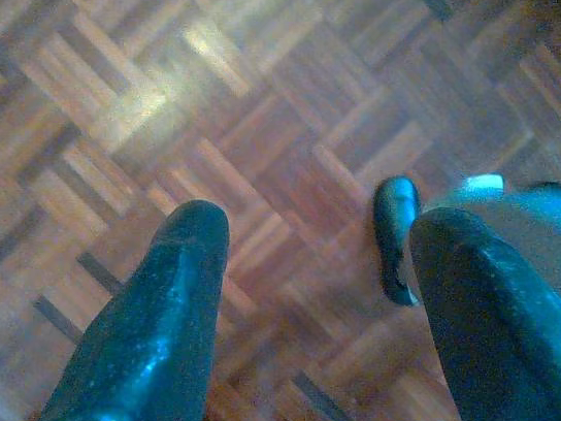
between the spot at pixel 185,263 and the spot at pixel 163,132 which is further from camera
spot at pixel 163,132
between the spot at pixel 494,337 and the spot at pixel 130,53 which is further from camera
spot at pixel 130,53
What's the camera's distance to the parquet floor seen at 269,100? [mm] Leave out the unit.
622
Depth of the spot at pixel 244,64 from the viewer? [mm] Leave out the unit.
614
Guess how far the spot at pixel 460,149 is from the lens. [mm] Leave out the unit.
638
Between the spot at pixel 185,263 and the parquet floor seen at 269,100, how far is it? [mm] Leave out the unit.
580
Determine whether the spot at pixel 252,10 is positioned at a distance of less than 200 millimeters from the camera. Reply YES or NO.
NO
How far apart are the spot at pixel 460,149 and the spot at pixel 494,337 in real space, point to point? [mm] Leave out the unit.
635
